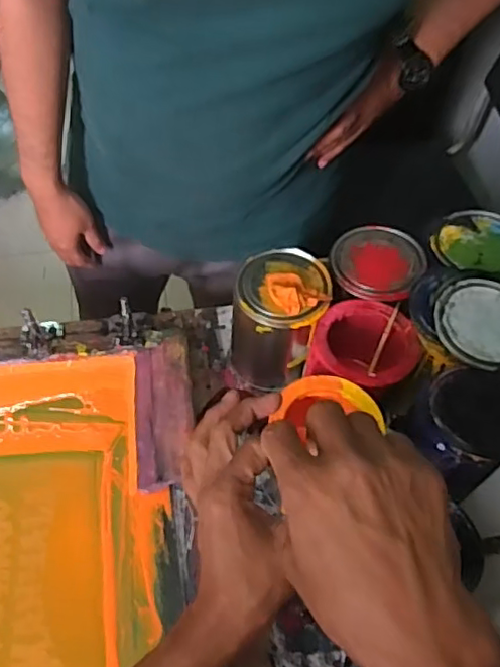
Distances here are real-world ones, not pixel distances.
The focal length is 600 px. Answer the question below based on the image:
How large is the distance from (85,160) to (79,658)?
64.3 centimetres

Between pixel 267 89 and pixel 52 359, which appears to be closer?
pixel 267 89

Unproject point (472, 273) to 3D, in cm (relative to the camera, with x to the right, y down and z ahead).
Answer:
(23.3, -6.0, 69.0)

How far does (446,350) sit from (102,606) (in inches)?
17.42

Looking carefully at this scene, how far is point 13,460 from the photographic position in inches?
26.91

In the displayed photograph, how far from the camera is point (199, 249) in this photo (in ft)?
2.887

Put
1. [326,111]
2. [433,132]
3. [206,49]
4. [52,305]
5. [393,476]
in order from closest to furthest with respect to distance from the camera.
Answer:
[393,476] < [206,49] < [326,111] < [433,132] < [52,305]

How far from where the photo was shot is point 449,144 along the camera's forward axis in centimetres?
122.7

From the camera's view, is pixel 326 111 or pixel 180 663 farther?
pixel 326 111

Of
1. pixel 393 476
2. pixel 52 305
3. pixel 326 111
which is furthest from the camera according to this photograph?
pixel 52 305

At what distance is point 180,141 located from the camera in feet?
2.253

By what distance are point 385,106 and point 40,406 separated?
0.561 metres

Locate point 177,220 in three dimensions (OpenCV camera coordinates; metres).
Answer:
(-0.101, -0.150, 0.824)

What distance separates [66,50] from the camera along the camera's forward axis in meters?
0.716

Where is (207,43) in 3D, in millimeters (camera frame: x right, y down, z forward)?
(-43, -262, 576)

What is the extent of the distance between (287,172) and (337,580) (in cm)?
56.3

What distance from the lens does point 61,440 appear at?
0.701 meters

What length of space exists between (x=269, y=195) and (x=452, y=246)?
0.222 metres

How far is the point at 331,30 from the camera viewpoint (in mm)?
568

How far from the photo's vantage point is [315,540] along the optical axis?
281 millimetres

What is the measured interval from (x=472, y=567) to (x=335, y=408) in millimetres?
302

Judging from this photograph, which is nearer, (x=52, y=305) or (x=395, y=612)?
(x=395, y=612)

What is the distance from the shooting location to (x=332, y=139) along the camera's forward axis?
767 mm
